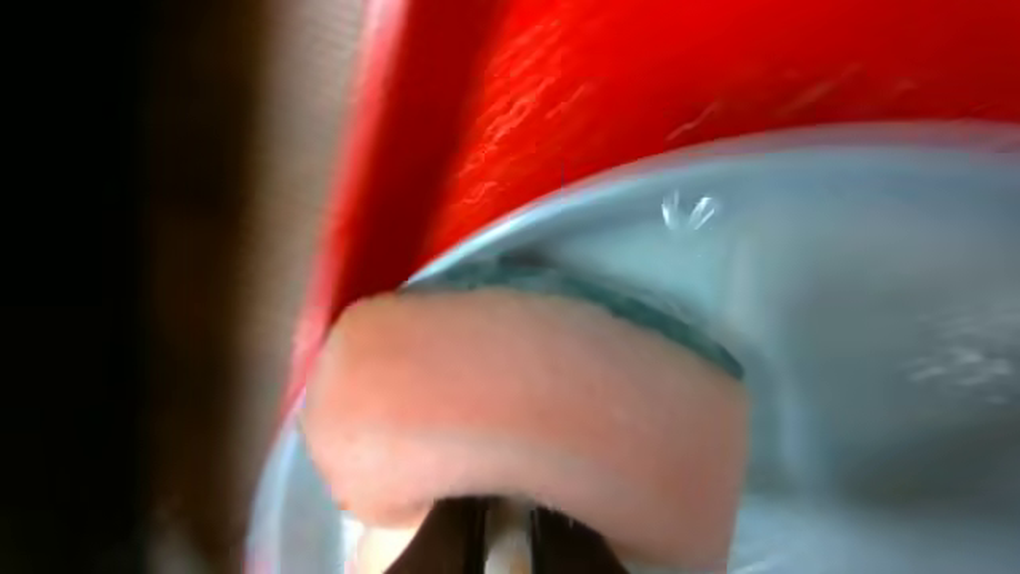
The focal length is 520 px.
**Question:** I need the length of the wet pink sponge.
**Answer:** 7.0 cm

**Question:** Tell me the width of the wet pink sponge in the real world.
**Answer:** 2.9 cm

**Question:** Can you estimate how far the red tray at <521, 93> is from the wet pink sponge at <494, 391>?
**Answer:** 4.6 cm

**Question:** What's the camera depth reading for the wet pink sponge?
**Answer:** 7.4 cm

